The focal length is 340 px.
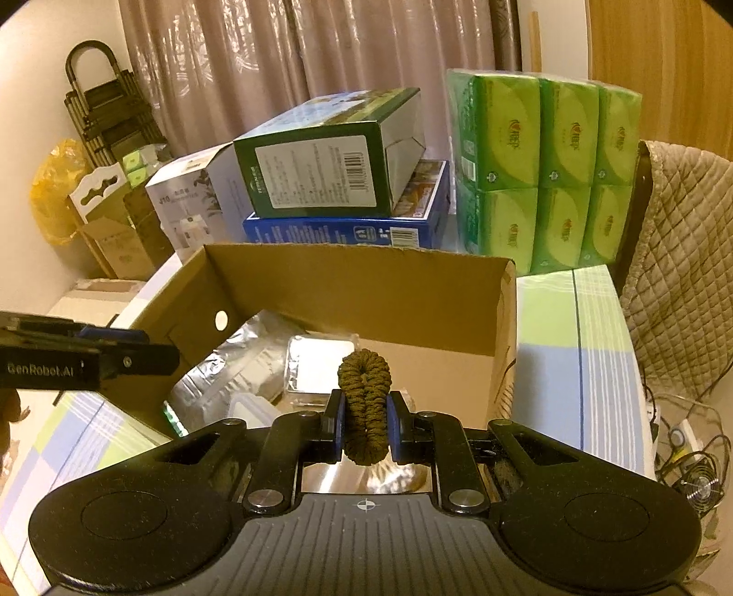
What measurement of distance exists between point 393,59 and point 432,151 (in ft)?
1.366

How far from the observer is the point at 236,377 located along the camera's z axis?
0.321 m

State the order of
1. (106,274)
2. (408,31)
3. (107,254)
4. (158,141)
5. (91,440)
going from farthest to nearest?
(158,141) > (106,274) > (107,254) > (408,31) > (91,440)

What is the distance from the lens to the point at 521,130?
299 mm

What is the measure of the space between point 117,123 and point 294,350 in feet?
6.142

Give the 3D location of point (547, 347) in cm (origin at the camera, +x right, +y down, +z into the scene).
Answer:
(20.2, 3.3, 34.3)

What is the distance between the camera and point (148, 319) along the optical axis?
0.297 m

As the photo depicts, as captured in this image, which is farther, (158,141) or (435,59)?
(158,141)

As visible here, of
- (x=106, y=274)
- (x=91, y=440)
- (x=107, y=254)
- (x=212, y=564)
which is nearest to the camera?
(x=212, y=564)

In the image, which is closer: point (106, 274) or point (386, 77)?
point (386, 77)

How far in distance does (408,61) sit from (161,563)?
1.439m

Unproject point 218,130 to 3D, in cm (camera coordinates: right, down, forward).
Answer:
(-73.1, -92.5, 140.5)

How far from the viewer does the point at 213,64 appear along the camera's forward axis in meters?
1.145

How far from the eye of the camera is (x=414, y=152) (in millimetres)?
489

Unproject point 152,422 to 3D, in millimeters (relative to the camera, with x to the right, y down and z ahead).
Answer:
(-225, 110, 300)

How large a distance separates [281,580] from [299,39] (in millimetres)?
1508

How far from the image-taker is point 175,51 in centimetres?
110.3

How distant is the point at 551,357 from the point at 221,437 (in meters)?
0.349

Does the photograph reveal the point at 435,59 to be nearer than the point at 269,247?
No

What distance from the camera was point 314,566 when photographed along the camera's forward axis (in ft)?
0.134

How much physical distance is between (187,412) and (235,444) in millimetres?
279

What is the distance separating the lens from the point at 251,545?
0.044m

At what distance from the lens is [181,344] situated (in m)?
0.342
